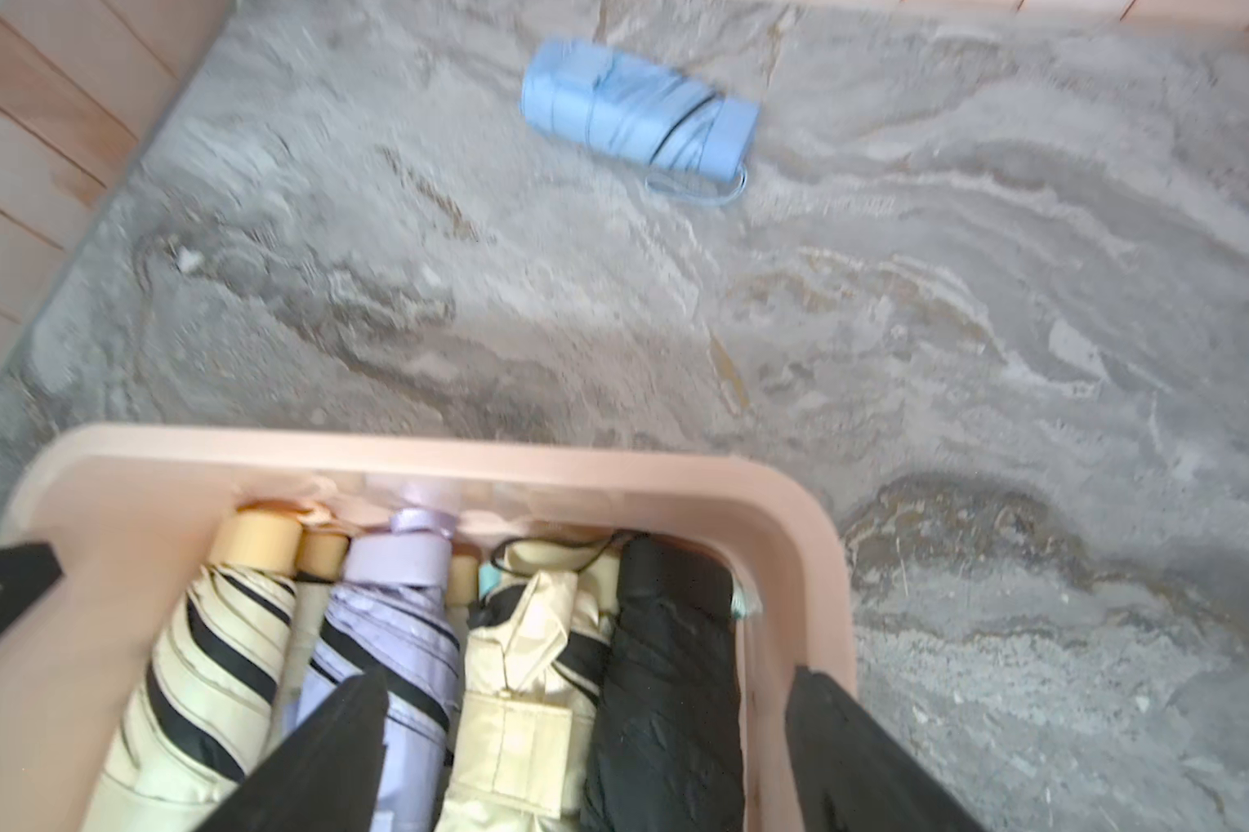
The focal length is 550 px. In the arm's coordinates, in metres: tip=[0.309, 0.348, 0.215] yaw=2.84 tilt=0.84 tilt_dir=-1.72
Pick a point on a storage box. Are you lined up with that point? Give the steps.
Storage box: at (130, 493)
Where the gripper would land if it went straight down: (646, 657)
Error right in the image ≈ -0.209 m
Error up in the image ≈ 0.055 m
Image right, in the arm's axes = (cos(yaw), sin(yaw)) = (cos(2.84), sin(2.84)) = (-0.955, 0.297)
Image up, in the arm's axes = (-sin(yaw), cos(yaw)) = (-0.297, -0.955)
Move = error right × image right + error up × image up = -0.209 × (-0.955, 0.297) + 0.055 × (-0.297, -0.955) = (0.183, -0.115) m
Goal = tip + move = (0.309, 0.348) + (0.183, -0.115) = (0.492, 0.233) m
Distance to move = √(0.183² + (-0.115)²) = 0.216 m
Lined up (within 0.02 m)? 0.216 ≥ 0.02, so no
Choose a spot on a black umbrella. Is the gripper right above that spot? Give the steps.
Black umbrella: at (663, 776)
Where the gripper would land if it went straight down: (646, 657)
Error right in the image ≈ 0.004 m
Error up in the image ≈ -0.034 m
Image right, in the arm's axes = (cos(yaw), sin(yaw)) = (cos(2.84), sin(2.84)) = (-0.955, 0.297)
Image up, in the arm's axes = (-sin(yaw), cos(yaw)) = (-0.297, -0.955)
Move = error right × image right + error up × image up = 0.004 × (-0.955, 0.297) + (-0.034) × (-0.297, -0.955) = (0.006, 0.034) m
Goal = tip + move = (0.309, 0.348) + (0.006, 0.034) = (0.315, 0.382) m
Distance to move = √(0.006² + 0.034²) = 0.035 m
Lined up (within 0.02 m)? 0.035 ≥ 0.02, so no
